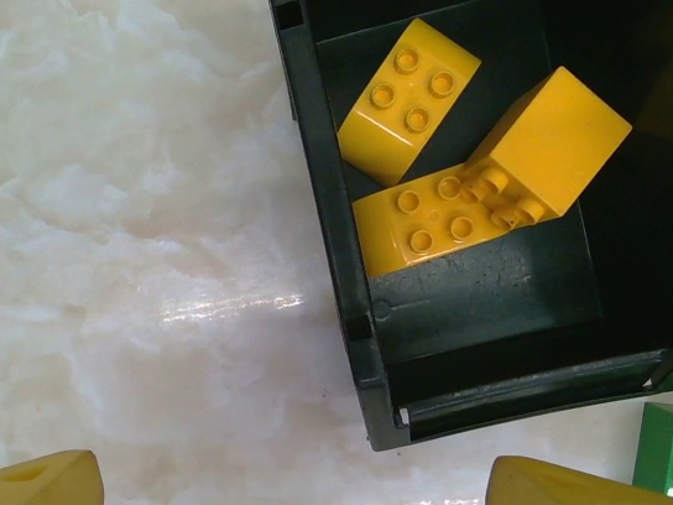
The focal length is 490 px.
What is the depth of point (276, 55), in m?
0.211
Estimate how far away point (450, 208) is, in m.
0.187
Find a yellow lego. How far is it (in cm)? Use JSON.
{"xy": [426, 71], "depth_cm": 18.7}
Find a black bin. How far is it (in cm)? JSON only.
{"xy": [561, 315], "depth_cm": 20.8}
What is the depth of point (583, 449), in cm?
21.4
